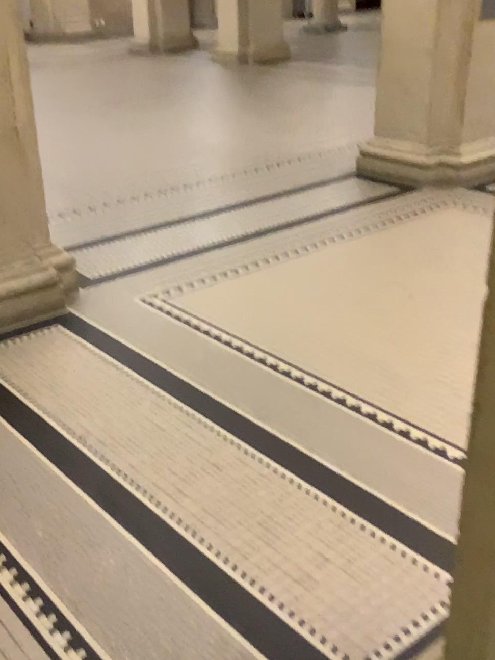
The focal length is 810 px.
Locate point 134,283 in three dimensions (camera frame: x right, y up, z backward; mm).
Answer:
(-625, 256, -4422)

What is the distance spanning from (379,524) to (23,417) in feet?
4.75

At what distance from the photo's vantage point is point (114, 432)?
120 inches

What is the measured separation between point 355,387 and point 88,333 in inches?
52.4

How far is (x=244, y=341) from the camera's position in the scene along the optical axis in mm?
3760

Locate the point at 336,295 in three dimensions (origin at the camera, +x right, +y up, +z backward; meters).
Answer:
(0.47, 0.18, -4.23)

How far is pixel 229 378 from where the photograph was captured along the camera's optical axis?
3437mm

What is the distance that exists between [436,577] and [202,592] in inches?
26.4

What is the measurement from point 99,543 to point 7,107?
2227 millimetres

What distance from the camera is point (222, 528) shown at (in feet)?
8.36

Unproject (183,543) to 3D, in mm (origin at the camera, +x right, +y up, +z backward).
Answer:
(-196, -655, -2486)

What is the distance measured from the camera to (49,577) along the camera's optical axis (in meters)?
2.35

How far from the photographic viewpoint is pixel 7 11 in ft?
12.0

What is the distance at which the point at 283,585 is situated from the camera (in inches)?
91.2

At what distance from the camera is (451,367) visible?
3509mm

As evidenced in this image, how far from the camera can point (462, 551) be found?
5.27ft
